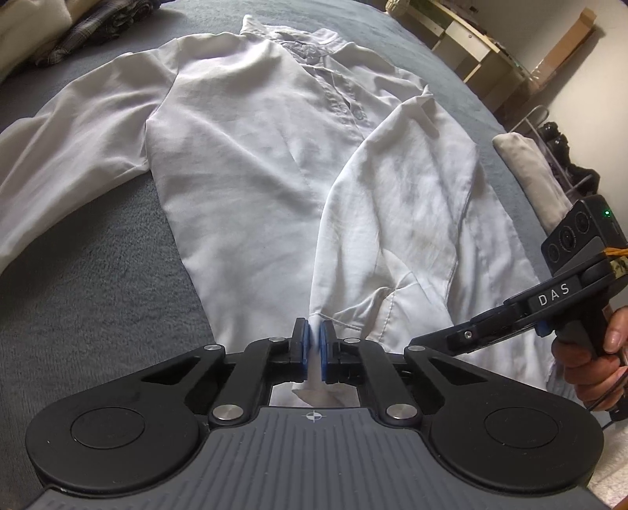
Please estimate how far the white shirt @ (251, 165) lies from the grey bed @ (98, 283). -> 5.3 inches
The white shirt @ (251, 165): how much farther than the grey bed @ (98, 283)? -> 2.8 inches
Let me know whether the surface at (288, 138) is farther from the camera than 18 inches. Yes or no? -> no
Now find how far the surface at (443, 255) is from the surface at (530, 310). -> 5.2 inches
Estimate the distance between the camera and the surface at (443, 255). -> 9.8 inches
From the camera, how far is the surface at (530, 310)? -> 4.7 inches
